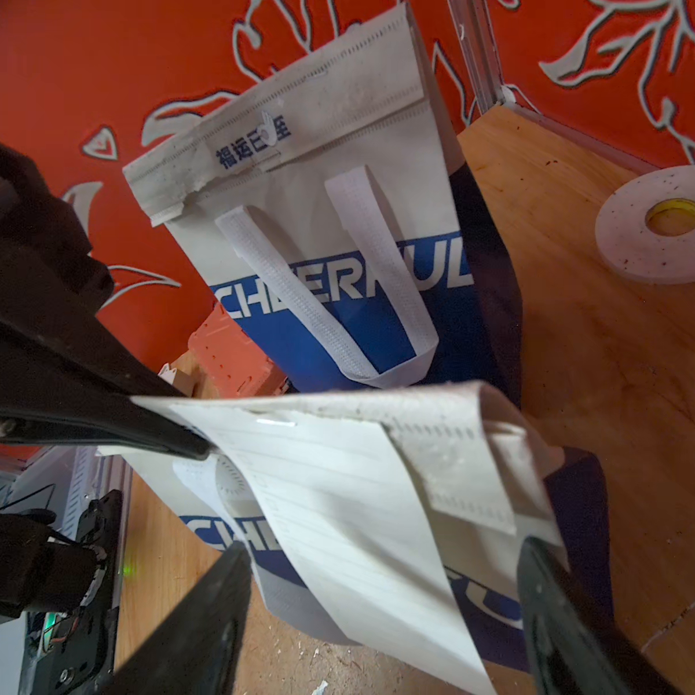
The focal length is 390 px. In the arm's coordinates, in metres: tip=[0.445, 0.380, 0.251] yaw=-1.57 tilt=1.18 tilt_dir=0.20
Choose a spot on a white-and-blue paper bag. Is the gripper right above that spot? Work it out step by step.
White-and-blue paper bag: pixel (383, 404)
Spot straight below the gripper: (415, 573)
Offset right in the image ~ 0.016 m (as if seen from straight overhead; perspective puts the point's pixel left of the landing spot)
Offset up in the image ~ 0.018 m
Image right, in the arm's axes = (cos(yaw), sin(yaw)) = (cos(-1.57), sin(-1.57)) = (0.001, -1.000)
Image up, in the arm's axes = (-sin(yaw), cos(yaw)) = (1.000, 0.001)
Move = offset right * image right + offset up * image up = 0.016 * (0.001, -1.000) + 0.018 * (1.000, 0.001) = (0.018, -0.016) m
Goal = tip + move = (0.445, 0.380) + (0.018, -0.016) = (0.463, 0.364) m
Distance to move = sqrt(0.018**2 + (-0.016)**2) = 0.024 m
Lined up (within 0.02 m)? 0.024 >= 0.02, so no
